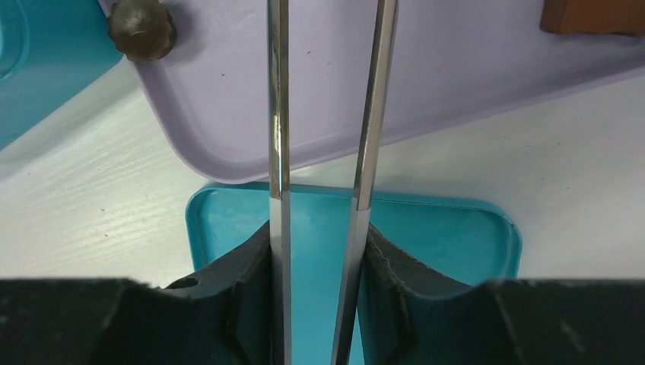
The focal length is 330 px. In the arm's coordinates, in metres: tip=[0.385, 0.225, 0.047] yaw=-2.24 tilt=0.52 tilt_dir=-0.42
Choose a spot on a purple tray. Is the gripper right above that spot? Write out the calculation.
Purple tray: pixel (480, 66)
Where the gripper would land: (326, 193)
Error right in the image ≈ 0.068 m
Error up in the image ≈ 0.065 m
Image right, in the arm's axes = (cos(yaw), sin(yaw)) = (cos(-2.24), sin(-2.24)) = (-0.620, -0.784)
Image up, in the arm's axes = (-sin(yaw), cos(yaw)) = (0.784, -0.620)
Move = error right · image right + error up · image up = 0.068 · (-0.620, -0.784) + 0.065 · (0.784, -0.620) = (0.009, -0.094) m
New position = tip + move = (0.385, 0.225) + (0.009, -0.094) = (0.394, 0.131) m
Distance to move = √(0.009² + (-0.094)²) = 0.094 m
Lined up (within 0.02 m)? 0.094 ≥ 0.02, so no
